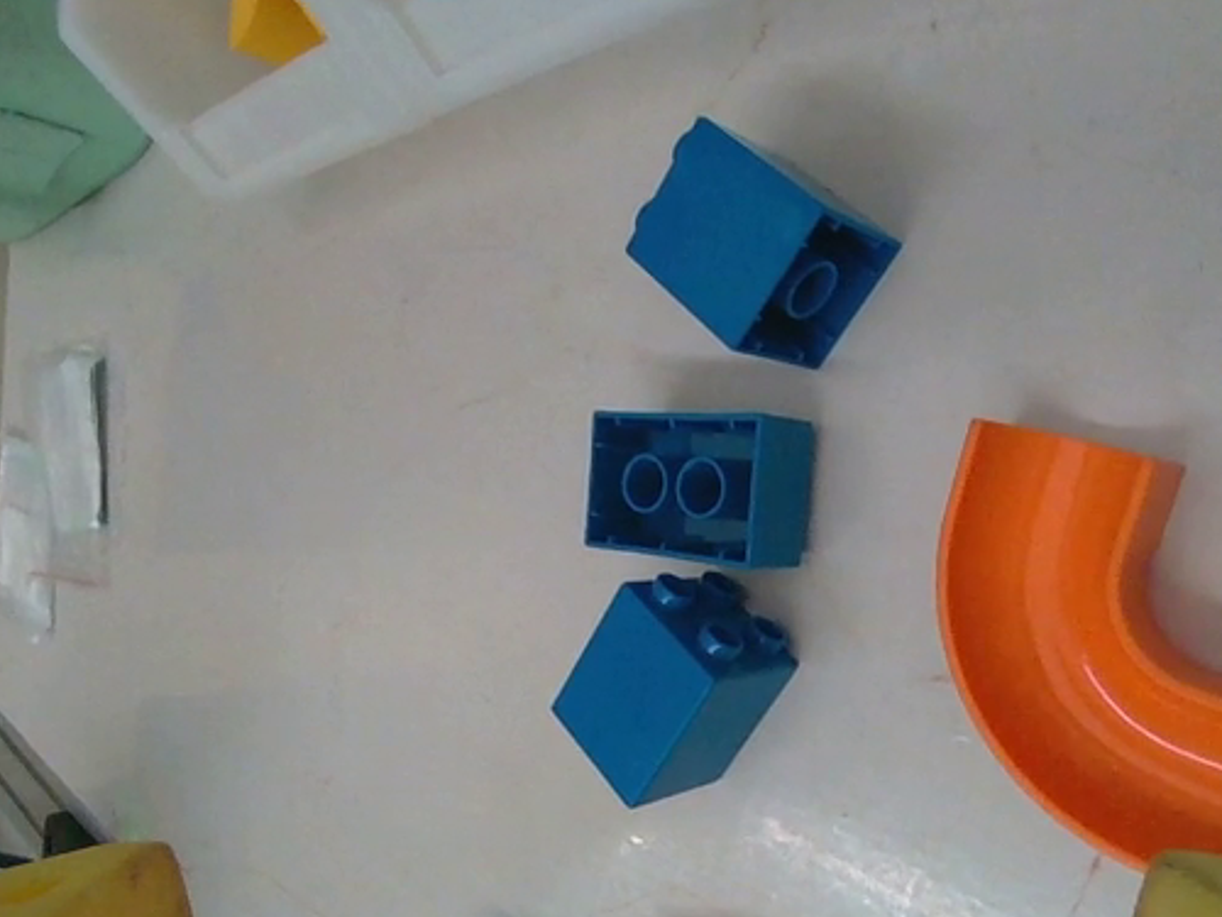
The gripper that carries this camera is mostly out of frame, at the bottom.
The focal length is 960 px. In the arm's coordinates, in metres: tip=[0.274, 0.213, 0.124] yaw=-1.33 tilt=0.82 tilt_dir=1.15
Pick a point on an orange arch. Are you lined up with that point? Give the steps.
Orange arch: at (1154, 751)
Spot straight below the gripper: (1014, 748)
Error right in the image ≈ 0.021 m
Error up in the image ≈ 0.001 m
Image right, in the arm's axes = (cos(yaw), sin(yaw)) = (cos(-1.33), sin(-1.33)) = (0.238, -0.971)
Image up, in the arm's axes = (-sin(yaw), cos(yaw)) = (0.971, 0.238)
Move = error right · image right + error up · image up = 0.021 · (0.238, -0.971) + 0.001 · (0.971, 0.238) = (0.006, -0.020) m
New position = tip + move = (0.274, 0.213) + (0.006, -0.020) = (0.280, 0.193) m
Length of the move = √(0.006² + (-0.020)²) = 0.021 m
Lined up (within 0.02 m)? 0.021 ≥ 0.02, so no
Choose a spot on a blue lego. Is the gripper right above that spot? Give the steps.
Blue lego: at (758, 250)
Spot straight below the gripper: (1014, 748)
Error right in the image ≈ -0.044 m
Error up in the image ≈ 0.091 m
Image right, in the arm's axes = (cos(yaw), sin(yaw)) = (cos(-1.33), sin(-1.33)) = (0.238, -0.971)
Image up, in the arm's axes = (-sin(yaw), cos(yaw)) = (0.971, 0.238)
Move = error right · image right + error up · image up = -0.044 · (0.238, -0.971) + 0.091 · (0.971, 0.238) = (0.078, 0.064) m
New position = tip + move = (0.274, 0.213) + (0.078, 0.064) = (0.352, 0.277) m
Length of the move = √(0.078² + 0.064²) = 0.101 m
Lined up (within 0.02 m)? 0.101 ≥ 0.02, so no
